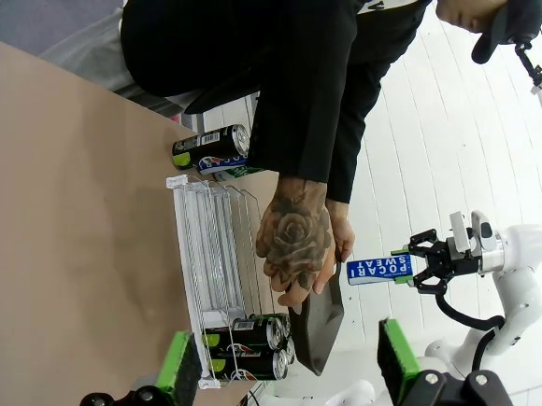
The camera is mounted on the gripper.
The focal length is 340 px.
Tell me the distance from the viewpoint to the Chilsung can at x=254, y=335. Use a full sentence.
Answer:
Seen from the camera, the Chilsung can at x=254, y=335 lies at a depth of 0.533 m.
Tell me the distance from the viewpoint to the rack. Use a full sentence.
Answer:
Seen from the camera, the rack lies at a depth of 0.703 m.
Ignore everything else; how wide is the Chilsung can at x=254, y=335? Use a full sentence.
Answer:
Edge to edge, the Chilsung can at x=254, y=335 spans 0.053 m.
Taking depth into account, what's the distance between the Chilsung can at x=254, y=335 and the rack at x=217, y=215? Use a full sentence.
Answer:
The estimated distance from the rack at x=217, y=215 to the Chilsung can at x=254, y=335 is 0.283 m.
